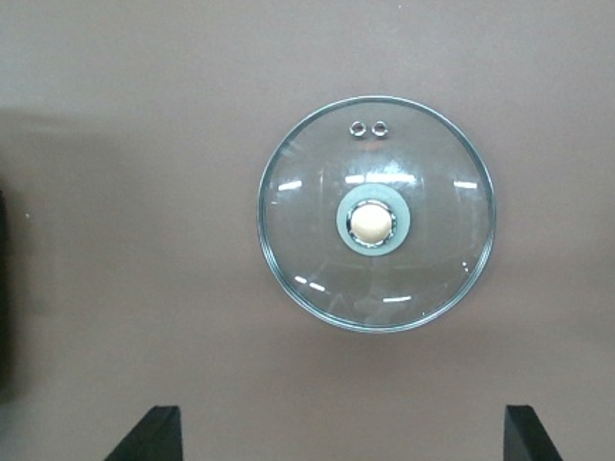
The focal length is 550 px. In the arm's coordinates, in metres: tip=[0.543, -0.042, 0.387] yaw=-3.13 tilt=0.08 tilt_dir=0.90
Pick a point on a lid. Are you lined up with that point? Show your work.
Lid: pixel (376, 194)
Where the gripper would land: (386, 223)
Error right in the picture ≈ -0.010 m
Error up in the picture ≈ 0.024 m
Picture right, in the arm's axes = (cos(yaw), sin(yaw)) = (cos(-3.13), sin(-3.13)) = (-1.000, -0.012)
Picture up, in the arm's axes = (-sin(yaw), cos(yaw)) = (0.012, -1.000)
Move = error right × picture right + error up × picture up = -0.010 × (-1.000, -0.012) + 0.024 × (0.012, -1.000) = (0.010, -0.024) m
Target = tip + move = (0.543, -0.042) + (0.010, -0.024) = (0.553, -0.066) m
Length of the move = √(0.010² + (-0.024)²) = 0.026 m
Lined up (within 0.02 m)? 0.026 ≥ 0.02, so no
